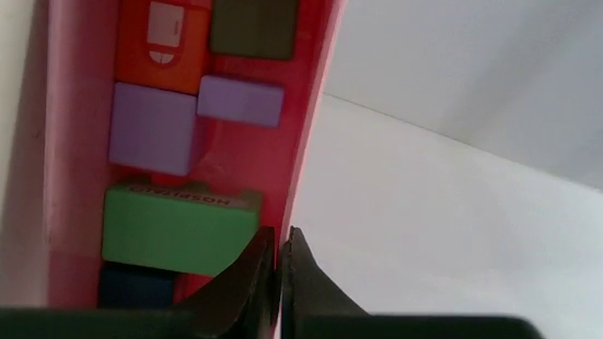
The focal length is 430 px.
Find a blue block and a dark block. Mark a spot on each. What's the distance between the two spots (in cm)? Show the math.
Blue block: at (138, 285), depth: about 16.6 cm
Dark block: at (255, 11), depth: about 14.3 cm
Offset across the image: about 10.8 cm
Depth offset = 16.6 - 14.3 = 2.3 cm
Straight-line distance = sqrt(offset across the image^2 + depth offset^2) = sqrt(10.8^2 + 2.3^2) = 11.0 cm
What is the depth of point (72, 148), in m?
0.134
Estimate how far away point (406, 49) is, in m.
0.569
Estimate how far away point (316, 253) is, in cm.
54.5
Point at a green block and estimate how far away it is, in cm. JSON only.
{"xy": [180, 228], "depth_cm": 16.2}
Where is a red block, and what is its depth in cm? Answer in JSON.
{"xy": [164, 28], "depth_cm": 14.5}
